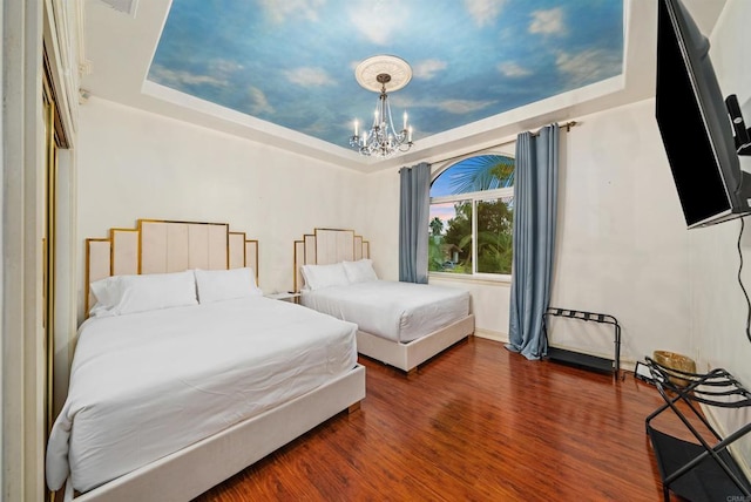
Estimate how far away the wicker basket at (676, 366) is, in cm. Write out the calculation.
Endpoints: (655, 350), (691, 374)
Actual size ≈ 35.8 cm
Size in the image = √((691 - 655)² + (374 - 350)²) = 43 px
Focal length ≈ 290 px
Distance = focal length × actual size / size in the image = 290 × 35.8 / 43 = 241.4 cm
